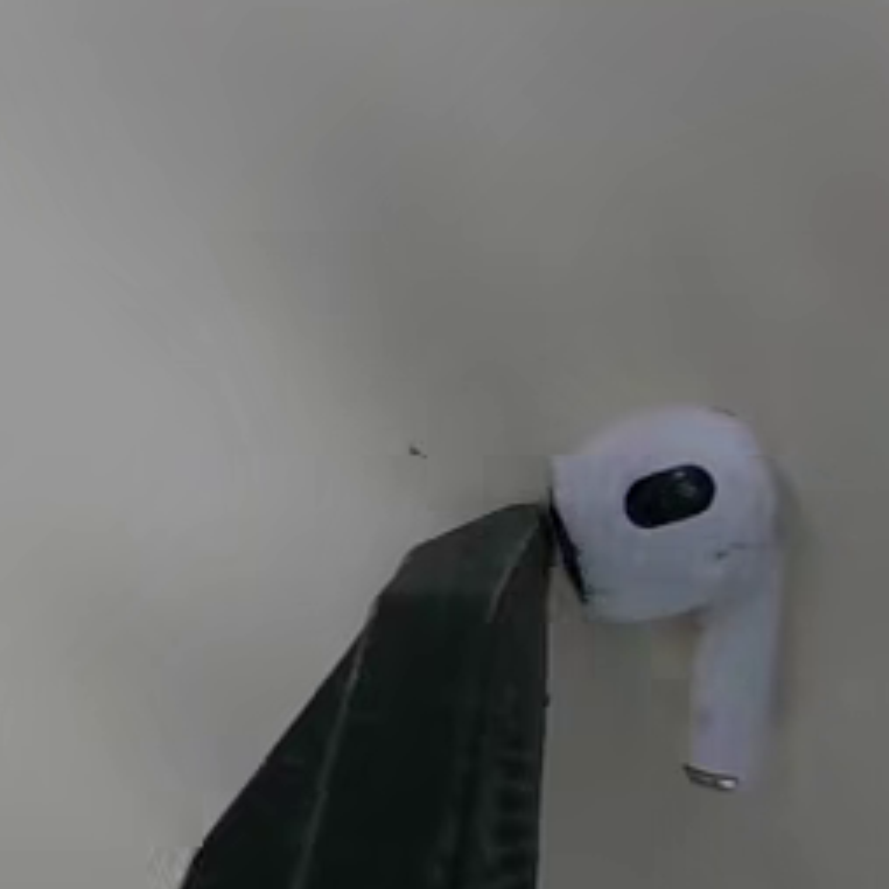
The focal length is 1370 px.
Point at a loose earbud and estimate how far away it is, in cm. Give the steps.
Position in the image: (659, 516)
Edges: (587, 605), (780, 596)
Apparent size = √((780 − 587)² + (605 − 596)²) = 193 px
Actual size ≈ 1.5 cm
Depth = focal length × actual size ÷ apparent size = 1370 × 1.5 ÷ 193 = 10.6 cm
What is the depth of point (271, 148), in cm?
9.4
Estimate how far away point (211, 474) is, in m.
0.097
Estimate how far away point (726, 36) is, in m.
0.097
